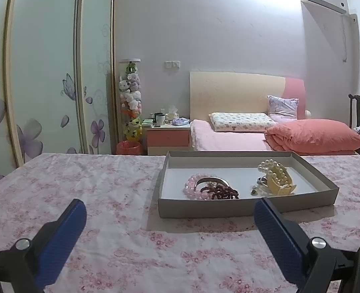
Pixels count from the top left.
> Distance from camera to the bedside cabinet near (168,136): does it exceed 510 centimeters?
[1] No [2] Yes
[1] No
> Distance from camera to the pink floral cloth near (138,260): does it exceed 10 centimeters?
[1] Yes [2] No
[1] Yes
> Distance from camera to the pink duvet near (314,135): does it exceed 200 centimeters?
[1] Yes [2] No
[2] No
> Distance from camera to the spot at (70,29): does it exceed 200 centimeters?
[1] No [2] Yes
[1] No
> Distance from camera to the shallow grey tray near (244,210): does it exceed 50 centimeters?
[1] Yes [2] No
[2] No
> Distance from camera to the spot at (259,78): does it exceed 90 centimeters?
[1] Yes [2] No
[1] Yes
